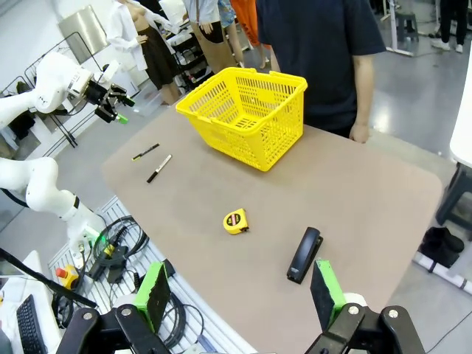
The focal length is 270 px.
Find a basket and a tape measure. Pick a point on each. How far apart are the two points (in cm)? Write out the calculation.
Basket: pixel (246, 112), depth ≈ 96.6 cm
Tape measure: pixel (234, 223), depth ≈ 66.0 cm
Difference across the image ≈ 36.2 cm
Depth difference = 96.6 - 66.0 = 30.6 cm
Straight-line distance = sqrt(difference across the image^2 + depth difference^2) = sqrt(36.2^2 + 30.6^2) = 47.4 cm
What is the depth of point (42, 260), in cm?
218.4
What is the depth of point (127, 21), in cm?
196.1
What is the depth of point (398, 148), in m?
1.776
